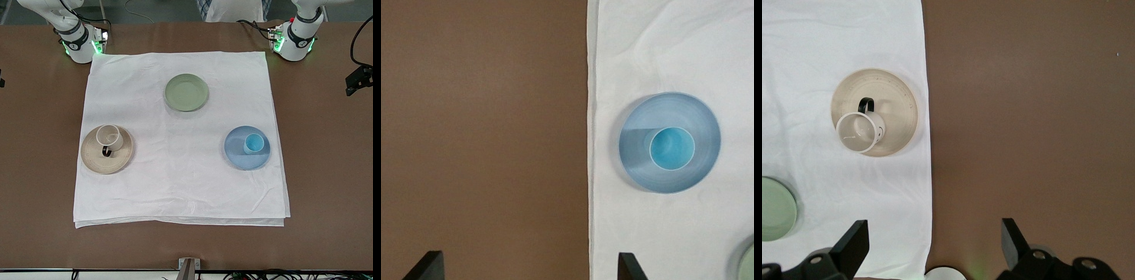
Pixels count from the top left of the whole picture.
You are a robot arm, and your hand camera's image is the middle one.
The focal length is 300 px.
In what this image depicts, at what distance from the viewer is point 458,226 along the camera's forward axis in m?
0.617

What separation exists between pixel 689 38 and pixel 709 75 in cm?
8.2

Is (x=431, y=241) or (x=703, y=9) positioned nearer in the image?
(x=703, y=9)

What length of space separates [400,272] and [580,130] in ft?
1.684

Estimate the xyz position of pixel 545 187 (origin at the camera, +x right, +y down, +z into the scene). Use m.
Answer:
(-0.046, 0.098, 0.613)

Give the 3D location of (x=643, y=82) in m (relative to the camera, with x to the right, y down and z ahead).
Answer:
(0.145, -0.111, 0.592)

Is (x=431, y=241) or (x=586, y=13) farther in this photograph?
(x=431, y=241)

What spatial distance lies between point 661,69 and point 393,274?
0.723m

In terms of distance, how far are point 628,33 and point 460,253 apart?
574 millimetres

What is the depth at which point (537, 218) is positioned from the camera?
621 mm

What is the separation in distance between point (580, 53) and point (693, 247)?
1.539 feet

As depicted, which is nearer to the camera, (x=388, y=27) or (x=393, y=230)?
(x=388, y=27)

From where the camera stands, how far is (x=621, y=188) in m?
0.616

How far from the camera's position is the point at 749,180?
2.041ft

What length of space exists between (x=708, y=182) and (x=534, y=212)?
365mm

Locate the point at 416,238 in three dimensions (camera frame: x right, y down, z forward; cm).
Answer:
(-33.2, 21.6, 61.8)

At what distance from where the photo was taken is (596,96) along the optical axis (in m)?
0.593

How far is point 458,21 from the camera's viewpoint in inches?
22.44

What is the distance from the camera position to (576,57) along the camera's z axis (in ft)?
1.919

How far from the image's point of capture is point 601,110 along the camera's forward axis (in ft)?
1.956

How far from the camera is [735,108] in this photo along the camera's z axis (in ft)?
1.982
